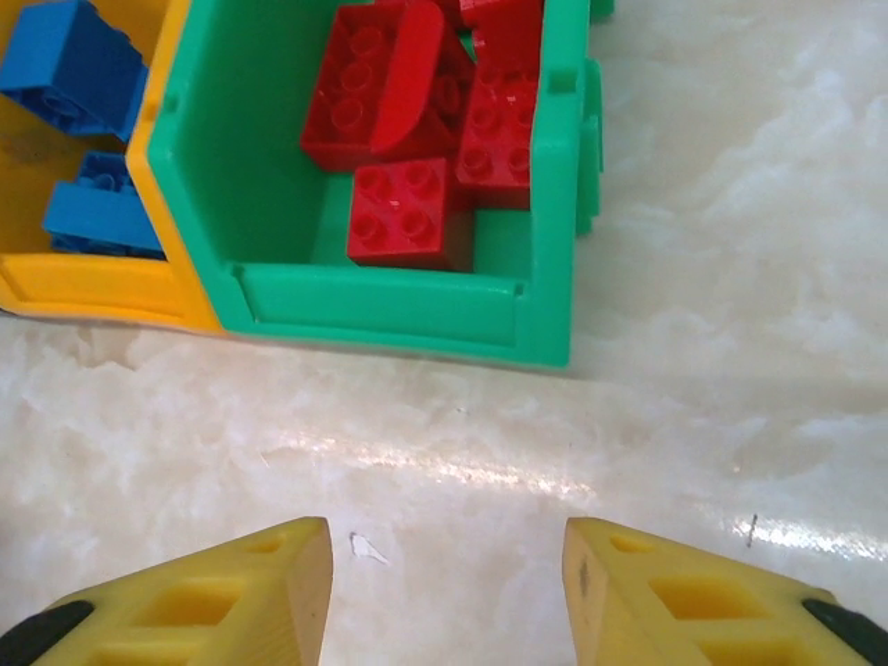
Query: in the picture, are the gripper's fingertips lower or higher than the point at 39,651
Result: higher
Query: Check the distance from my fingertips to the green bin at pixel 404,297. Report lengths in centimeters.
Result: 8.5
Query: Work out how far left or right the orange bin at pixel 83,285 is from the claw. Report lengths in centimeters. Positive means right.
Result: -14.0
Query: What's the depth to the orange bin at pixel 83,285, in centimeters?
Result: 21.0
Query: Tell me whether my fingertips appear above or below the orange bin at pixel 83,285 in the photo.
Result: below
